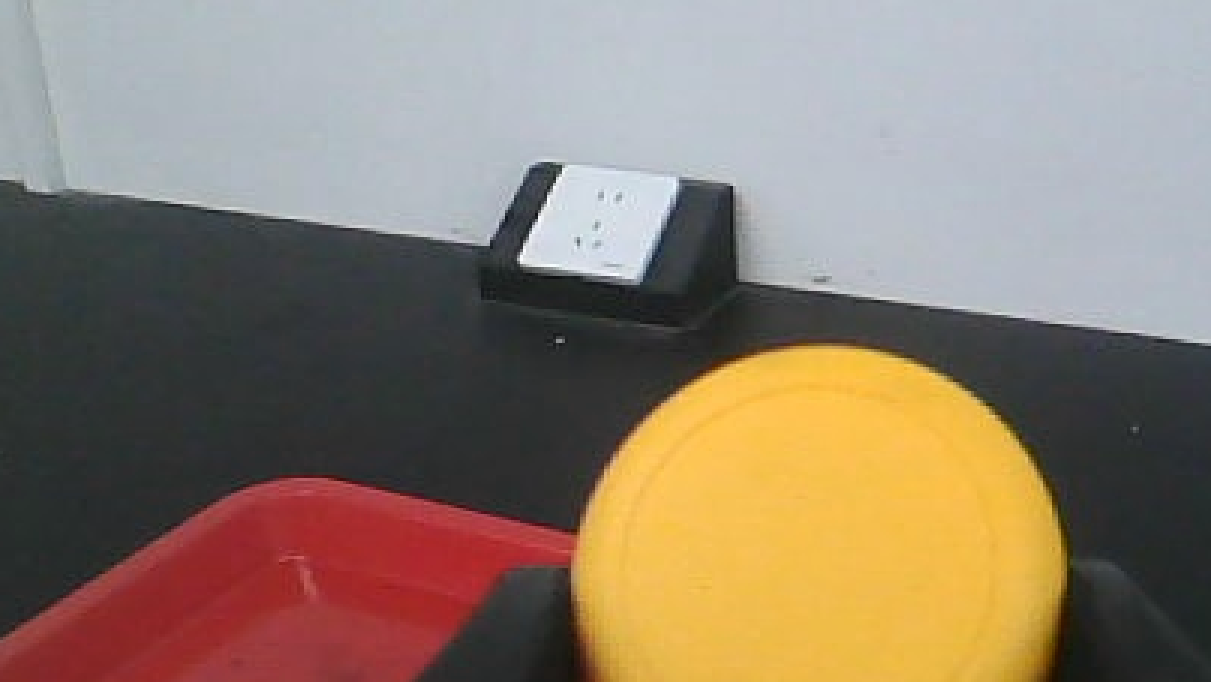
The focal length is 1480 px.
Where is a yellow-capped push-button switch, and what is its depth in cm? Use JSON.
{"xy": [818, 557], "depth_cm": 11.0}
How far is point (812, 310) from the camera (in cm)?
94.5
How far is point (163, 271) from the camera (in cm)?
100.5
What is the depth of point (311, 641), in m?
0.61
